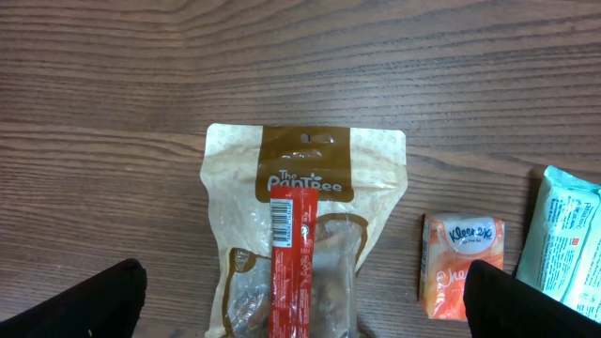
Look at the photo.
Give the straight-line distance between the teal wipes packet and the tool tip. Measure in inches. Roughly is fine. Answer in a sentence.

Distance from the claw tips to the teal wipes packet is estimated at 9 in.

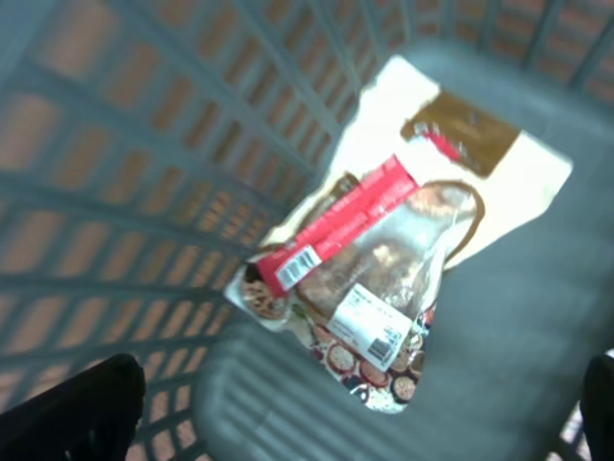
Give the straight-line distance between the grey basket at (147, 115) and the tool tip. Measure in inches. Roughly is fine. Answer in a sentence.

Distance from the claw tips to the grey basket is estimated at 5 in.

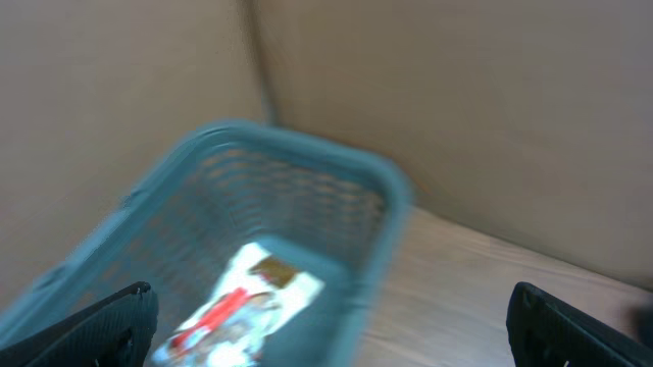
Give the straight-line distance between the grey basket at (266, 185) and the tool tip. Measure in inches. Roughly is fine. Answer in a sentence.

Distance from the claw tips to the grey basket is estimated at 17 in.

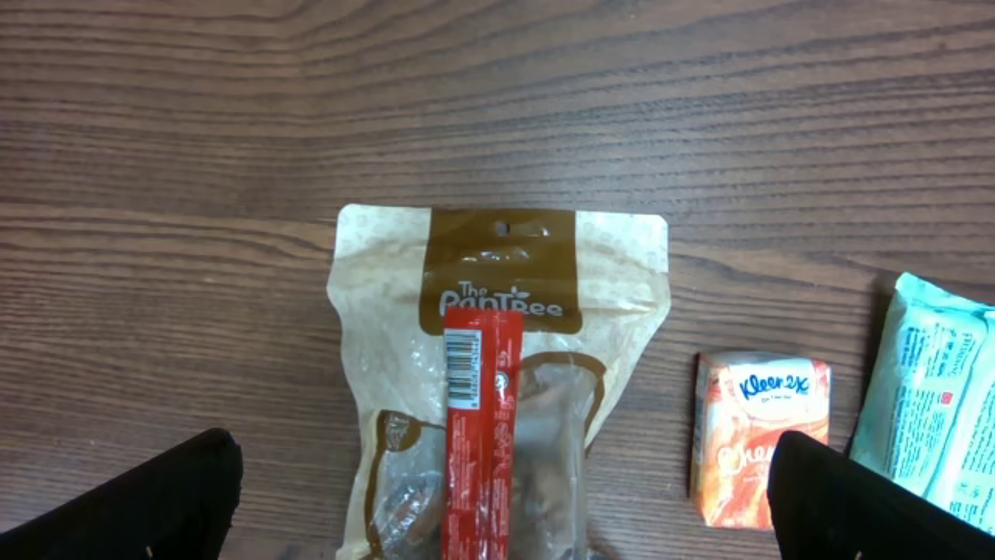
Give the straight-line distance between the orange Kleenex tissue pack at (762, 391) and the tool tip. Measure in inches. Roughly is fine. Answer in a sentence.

Distance from the claw tips to the orange Kleenex tissue pack is estimated at 7 in.

